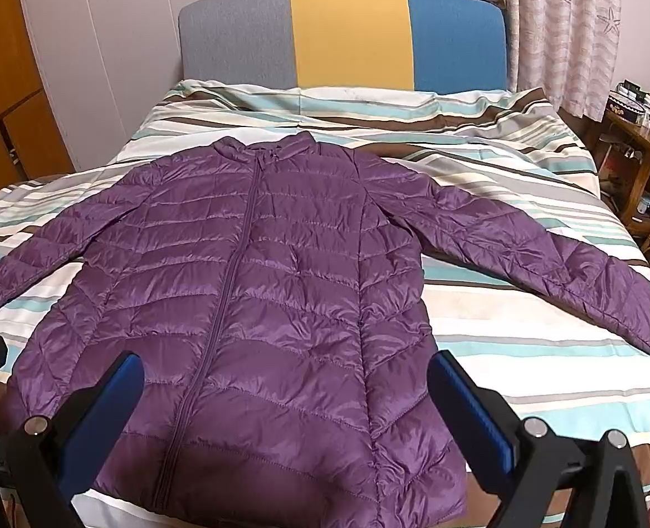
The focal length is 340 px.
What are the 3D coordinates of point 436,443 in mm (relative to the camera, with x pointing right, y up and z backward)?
(91, -138, -233)

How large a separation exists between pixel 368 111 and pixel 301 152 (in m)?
0.52

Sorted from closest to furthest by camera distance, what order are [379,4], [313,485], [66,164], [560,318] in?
[313,485], [560,318], [379,4], [66,164]

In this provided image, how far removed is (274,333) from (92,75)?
5.491ft

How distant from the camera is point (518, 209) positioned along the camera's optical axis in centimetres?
47.1

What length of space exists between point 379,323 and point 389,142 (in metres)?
0.48

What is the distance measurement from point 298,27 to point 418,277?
0.98 meters

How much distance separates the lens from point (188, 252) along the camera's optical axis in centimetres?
37.8

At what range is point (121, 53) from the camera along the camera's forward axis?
3.707ft

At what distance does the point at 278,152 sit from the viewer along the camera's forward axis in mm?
600

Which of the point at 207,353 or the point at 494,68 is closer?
the point at 207,353

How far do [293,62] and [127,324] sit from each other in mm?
1012

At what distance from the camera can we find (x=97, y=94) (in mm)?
1251

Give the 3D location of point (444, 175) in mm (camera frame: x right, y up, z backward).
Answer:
(222, 160, -591)

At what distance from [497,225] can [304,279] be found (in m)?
0.28

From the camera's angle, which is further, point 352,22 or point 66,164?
point 66,164

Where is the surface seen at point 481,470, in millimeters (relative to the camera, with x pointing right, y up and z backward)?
(46, -58, -78)

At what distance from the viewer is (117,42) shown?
3.577ft

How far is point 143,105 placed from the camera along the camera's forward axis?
51.91 inches

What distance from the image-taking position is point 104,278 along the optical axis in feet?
1.13

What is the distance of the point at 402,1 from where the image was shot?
887 mm

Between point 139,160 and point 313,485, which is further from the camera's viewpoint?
point 139,160

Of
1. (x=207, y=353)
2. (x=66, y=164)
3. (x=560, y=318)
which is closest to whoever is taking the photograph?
(x=207, y=353)
